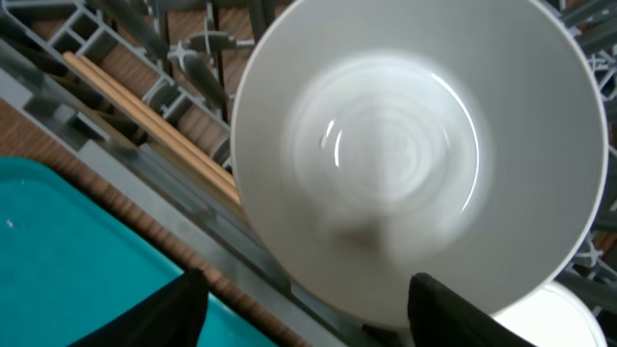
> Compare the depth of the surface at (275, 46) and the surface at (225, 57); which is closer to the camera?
the surface at (275, 46)
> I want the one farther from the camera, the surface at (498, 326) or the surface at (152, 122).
the surface at (152, 122)
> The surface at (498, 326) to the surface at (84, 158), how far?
5.9 in
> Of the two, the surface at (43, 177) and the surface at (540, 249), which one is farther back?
the surface at (43, 177)
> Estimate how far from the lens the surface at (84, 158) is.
5.0 in
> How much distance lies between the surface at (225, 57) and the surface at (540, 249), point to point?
8.4 in
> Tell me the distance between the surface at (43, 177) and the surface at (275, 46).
8.2 in
